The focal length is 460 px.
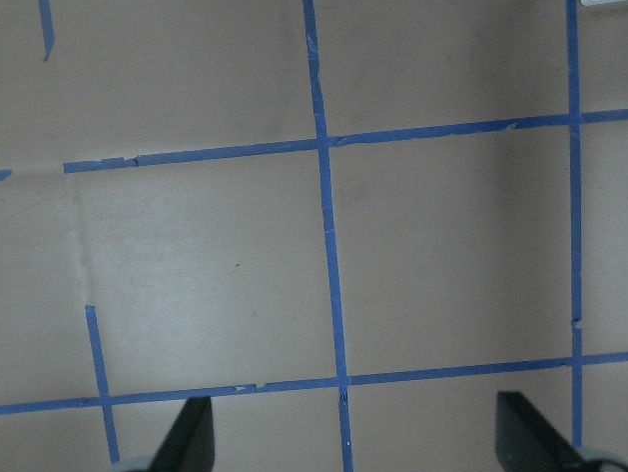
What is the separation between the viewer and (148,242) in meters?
0.460

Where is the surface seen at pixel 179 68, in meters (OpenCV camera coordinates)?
(-0.127, -0.157, 0.434)

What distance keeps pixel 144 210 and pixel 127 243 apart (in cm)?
3.8

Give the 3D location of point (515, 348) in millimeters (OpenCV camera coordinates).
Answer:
(205, 114, 467)

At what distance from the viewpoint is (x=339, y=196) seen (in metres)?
0.449

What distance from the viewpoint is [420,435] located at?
1.588 ft

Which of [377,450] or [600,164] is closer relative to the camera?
[600,164]

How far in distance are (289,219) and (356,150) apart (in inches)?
3.68

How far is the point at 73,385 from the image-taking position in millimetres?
484

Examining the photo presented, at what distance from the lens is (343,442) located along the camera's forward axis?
1.599ft

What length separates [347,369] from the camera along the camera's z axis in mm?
475

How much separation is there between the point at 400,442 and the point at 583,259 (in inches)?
10.38

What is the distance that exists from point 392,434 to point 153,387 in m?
0.255

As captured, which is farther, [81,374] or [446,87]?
[81,374]

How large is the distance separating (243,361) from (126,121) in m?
0.263

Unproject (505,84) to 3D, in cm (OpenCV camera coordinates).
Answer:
(17.9, -14.2, 42.8)

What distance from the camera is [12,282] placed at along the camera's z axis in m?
0.469

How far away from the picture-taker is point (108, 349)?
47.8cm

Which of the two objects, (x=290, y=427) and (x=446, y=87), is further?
(x=290, y=427)

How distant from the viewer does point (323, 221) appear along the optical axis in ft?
1.485

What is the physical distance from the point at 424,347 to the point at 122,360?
0.311 metres
